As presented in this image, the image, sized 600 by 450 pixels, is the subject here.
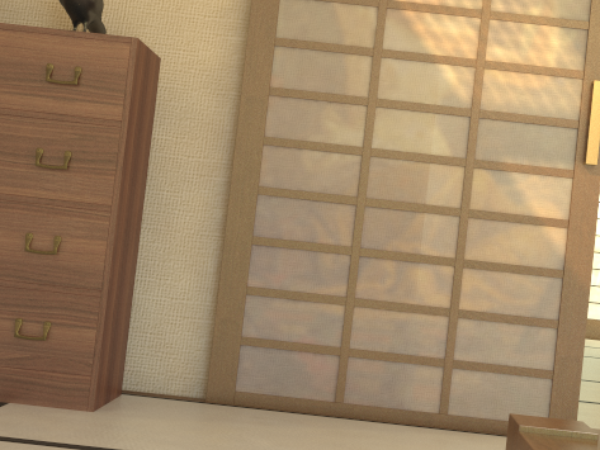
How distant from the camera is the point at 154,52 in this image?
3.87 meters

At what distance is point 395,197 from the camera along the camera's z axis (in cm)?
403

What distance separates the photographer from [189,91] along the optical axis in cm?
418

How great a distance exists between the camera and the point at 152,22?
13.8 feet

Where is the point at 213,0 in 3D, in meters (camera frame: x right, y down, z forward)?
(-0.32, -0.83, 4.18)

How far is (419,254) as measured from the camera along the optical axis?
13.2 feet

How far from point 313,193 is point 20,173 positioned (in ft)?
3.36

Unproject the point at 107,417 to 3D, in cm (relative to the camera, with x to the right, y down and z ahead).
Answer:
(-59, 59, 351)

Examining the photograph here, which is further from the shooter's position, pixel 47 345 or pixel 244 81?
pixel 244 81

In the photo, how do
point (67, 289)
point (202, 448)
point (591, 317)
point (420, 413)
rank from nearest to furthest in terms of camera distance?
1. point (202, 448)
2. point (67, 289)
3. point (420, 413)
4. point (591, 317)

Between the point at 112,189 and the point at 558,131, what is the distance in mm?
1590

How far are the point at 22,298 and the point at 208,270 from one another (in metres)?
0.78

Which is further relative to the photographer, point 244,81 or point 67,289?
point 244,81

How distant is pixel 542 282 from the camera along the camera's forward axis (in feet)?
13.1

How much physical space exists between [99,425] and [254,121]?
1.25 m

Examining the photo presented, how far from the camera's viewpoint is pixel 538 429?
71.7 inches

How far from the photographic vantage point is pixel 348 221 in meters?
4.04

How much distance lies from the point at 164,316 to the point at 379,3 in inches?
54.6

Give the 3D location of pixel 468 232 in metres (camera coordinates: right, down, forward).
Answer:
(0.61, 0.03, 4.01)

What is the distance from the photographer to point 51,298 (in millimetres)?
3600

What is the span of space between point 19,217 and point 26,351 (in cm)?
42

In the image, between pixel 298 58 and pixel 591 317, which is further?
pixel 591 317

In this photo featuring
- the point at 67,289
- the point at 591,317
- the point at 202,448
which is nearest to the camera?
the point at 202,448
